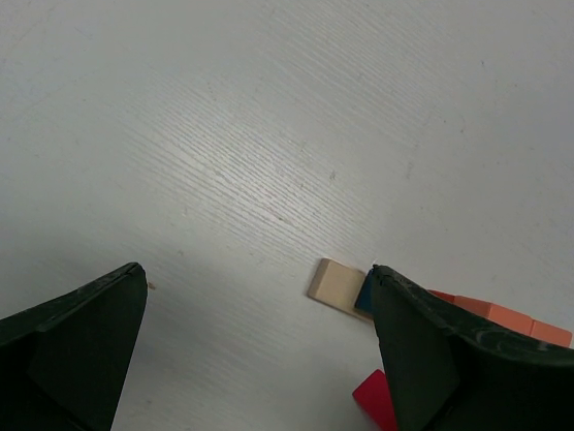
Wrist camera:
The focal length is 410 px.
Now determine: pixel x=7, y=51 or pixel x=532, y=175, which is farther from the camera?
=> pixel x=532, y=175
More than 5.7 in between the camera and pixel x=277, y=253? Yes or no?
=> Yes
Estimate how far from the lens pixel x=363, y=93 is. Use inches. No need to be exact. Leave out the unit.
=> 12
What's the distance to pixel x=346, y=223 from the camera position? Use inches. No need to be exact. Leave out the unit.
=> 12
What's the depth to pixel x=17, y=339? Use inches. No need to be exact. Leave out the unit.
=> 3
